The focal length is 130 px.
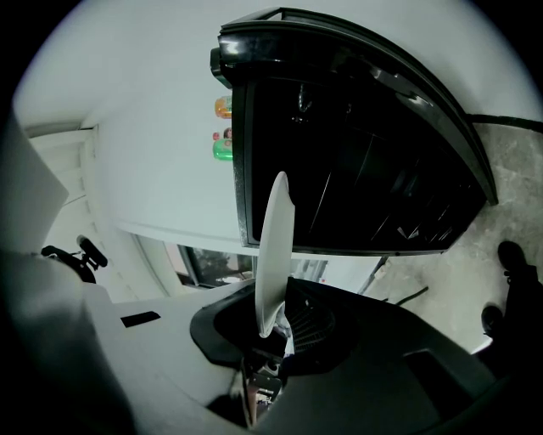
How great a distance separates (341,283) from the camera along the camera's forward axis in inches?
36.34

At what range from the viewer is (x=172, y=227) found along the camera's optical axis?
0.69 meters

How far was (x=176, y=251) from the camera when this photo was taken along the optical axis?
1.14 m

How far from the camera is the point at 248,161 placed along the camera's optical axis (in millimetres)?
189

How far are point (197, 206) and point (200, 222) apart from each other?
10.3 centimetres

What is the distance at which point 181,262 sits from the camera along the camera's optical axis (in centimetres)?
121.5

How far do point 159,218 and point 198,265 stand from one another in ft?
2.75

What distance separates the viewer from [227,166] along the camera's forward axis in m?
0.50

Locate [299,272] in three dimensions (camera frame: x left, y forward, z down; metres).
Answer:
(-0.269, 1.373, 0.623)

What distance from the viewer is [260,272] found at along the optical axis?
0.284ft

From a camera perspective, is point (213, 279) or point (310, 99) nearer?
point (310, 99)

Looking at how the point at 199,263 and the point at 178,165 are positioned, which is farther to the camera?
the point at 199,263

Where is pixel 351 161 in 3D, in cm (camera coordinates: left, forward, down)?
(-27.3, 40.2, -20.4)

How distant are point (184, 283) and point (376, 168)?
2.14 metres

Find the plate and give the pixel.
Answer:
[276,251]

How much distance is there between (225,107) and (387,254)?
638 millimetres

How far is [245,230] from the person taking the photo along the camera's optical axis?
0.29 m
